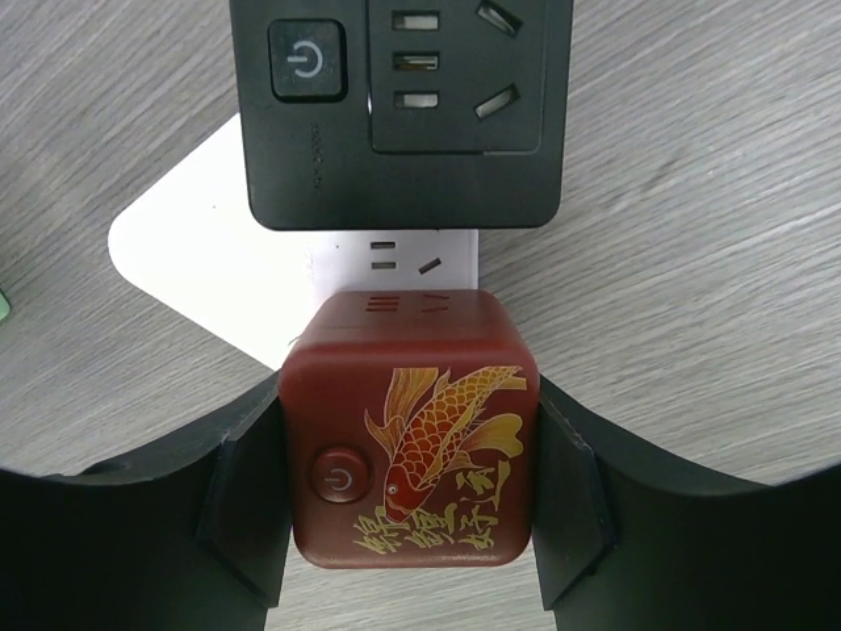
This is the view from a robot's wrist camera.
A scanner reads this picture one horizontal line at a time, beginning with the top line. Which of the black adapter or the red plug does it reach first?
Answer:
The black adapter
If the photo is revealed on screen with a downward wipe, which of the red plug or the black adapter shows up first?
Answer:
The black adapter
